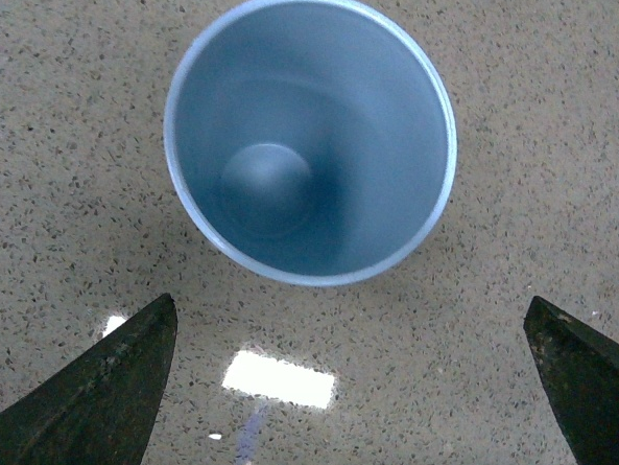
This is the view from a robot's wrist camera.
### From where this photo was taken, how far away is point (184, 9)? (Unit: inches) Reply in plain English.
The depth of point (184, 9) is 8.1 inches.

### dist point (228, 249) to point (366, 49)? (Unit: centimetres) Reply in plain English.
The actual distance between point (228, 249) and point (366, 49) is close to 7.3 centimetres.

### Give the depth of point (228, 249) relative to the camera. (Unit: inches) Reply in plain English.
The camera sees point (228, 249) at a depth of 4.0 inches.

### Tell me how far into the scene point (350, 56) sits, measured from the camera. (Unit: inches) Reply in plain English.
In camera coordinates, point (350, 56) has a depth of 5.1 inches.

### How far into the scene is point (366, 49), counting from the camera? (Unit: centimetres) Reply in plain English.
Looking through the camera, point (366, 49) is about 12.4 centimetres away.

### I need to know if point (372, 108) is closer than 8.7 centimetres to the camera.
No

